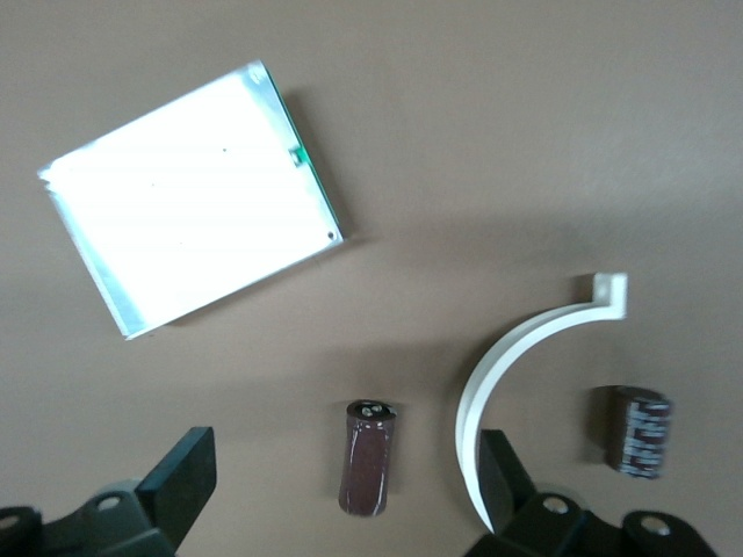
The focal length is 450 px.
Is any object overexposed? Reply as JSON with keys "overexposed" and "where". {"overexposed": true, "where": "the top face of the flat rectangular metal object"}
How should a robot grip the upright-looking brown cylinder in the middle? Gently, across its sides.
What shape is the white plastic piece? It is a curved arc with a short squared hook at one end.
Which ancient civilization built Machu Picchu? The Inca
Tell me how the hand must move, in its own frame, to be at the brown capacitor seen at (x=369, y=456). 0.7 centimeters right, 4.8 centimeters down and 9.5 centimeters forward to get there.
